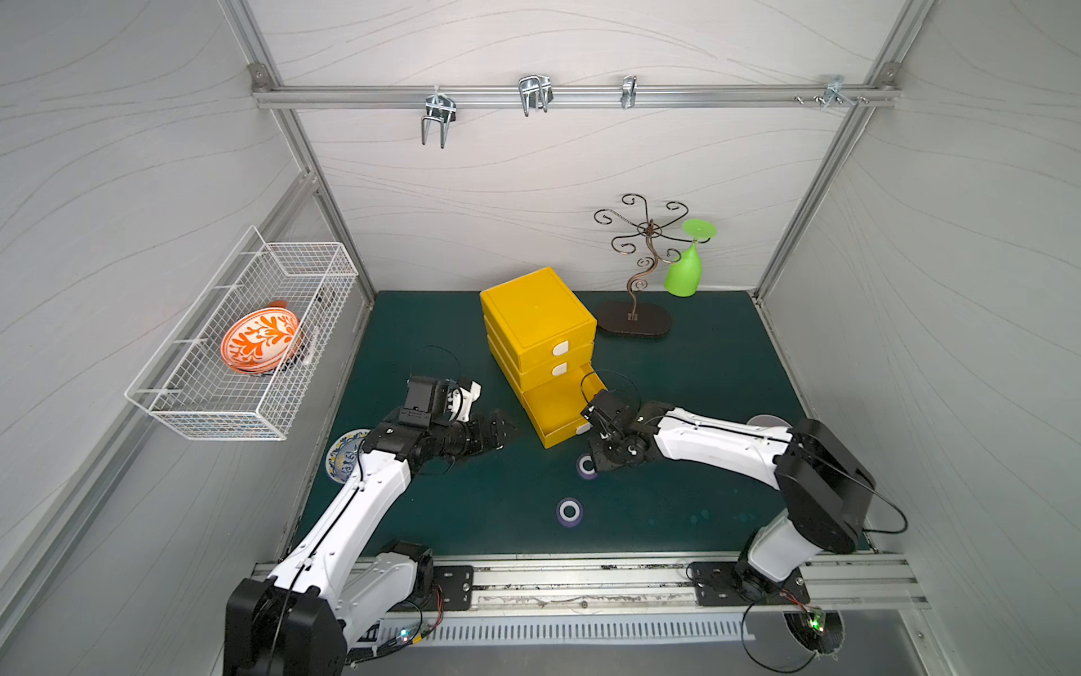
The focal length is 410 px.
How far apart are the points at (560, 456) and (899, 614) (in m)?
0.666
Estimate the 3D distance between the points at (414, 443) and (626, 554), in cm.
49.2
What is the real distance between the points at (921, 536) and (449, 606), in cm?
86.1
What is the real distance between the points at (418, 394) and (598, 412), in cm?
29.8
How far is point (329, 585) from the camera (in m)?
0.412
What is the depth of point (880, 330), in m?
0.833
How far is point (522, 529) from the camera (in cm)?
81.4
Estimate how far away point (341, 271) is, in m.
0.772
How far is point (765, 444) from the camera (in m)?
0.498
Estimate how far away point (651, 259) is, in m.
0.993
